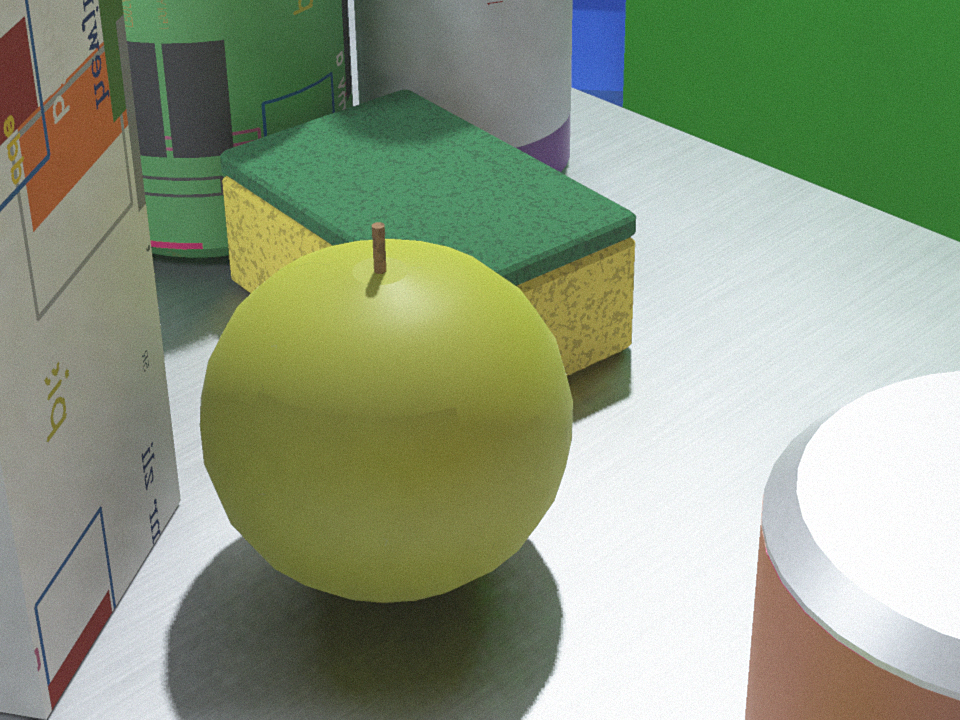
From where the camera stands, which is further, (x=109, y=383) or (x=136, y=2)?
(x=136, y=2)

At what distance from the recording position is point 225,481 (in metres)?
0.389

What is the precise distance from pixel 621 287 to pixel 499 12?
3.78 inches

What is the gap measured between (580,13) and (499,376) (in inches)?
51.92

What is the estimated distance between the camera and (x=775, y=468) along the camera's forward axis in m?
0.251

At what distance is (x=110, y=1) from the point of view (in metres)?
0.373

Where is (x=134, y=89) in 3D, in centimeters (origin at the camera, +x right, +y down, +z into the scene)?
(-8.8, -6.9, 50.4)

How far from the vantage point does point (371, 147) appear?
0.504 metres

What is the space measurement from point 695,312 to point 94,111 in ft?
0.625

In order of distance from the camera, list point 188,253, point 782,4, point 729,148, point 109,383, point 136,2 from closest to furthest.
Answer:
point 109,383 < point 136,2 < point 188,253 < point 782,4 < point 729,148

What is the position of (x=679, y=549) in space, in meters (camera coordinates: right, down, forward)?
(0.043, 0.041, 0.427)

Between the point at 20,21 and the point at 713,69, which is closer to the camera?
the point at 20,21

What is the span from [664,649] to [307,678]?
0.072 meters

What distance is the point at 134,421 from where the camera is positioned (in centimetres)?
41.0

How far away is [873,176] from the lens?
99.8cm

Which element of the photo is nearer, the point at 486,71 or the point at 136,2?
the point at 136,2

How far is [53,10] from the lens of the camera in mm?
349

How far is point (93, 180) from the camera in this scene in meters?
0.375

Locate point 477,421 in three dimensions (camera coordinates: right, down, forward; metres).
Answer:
(0.000, 0.012, 0.375)

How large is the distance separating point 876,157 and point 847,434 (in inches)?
30.12

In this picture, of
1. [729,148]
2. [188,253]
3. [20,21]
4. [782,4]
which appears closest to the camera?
[20,21]

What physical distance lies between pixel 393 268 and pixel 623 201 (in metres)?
0.181

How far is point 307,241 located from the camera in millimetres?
481
